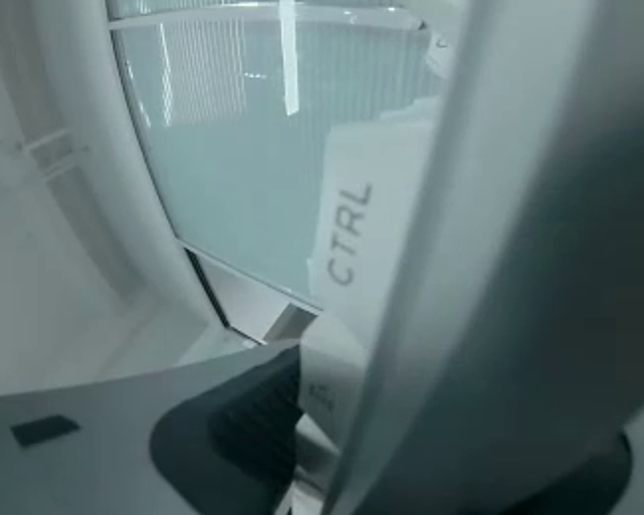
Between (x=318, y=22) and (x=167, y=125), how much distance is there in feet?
1.270

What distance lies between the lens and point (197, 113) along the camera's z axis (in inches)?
19.99

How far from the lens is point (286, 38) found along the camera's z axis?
0.356 metres

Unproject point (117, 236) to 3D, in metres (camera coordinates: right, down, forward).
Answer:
(-0.700, -0.043, 0.983)

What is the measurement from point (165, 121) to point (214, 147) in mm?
129

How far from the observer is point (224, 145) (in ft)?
1.755

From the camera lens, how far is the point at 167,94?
1.648 feet

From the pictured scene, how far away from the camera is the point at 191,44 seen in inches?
16.24

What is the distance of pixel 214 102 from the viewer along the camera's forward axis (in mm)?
475

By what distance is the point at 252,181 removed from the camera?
572mm

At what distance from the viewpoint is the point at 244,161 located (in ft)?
1.786

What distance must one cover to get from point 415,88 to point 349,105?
0.102 metres

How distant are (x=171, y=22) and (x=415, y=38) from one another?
0.406 metres

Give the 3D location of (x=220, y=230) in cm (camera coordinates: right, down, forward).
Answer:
(-24.2, -5.8, 72.4)

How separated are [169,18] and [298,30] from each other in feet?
0.805

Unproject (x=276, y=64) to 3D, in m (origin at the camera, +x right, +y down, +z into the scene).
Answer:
(-0.080, -0.279, 0.390)

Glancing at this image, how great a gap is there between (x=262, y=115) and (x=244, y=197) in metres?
0.190

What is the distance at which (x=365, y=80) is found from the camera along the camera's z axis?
35.8 centimetres
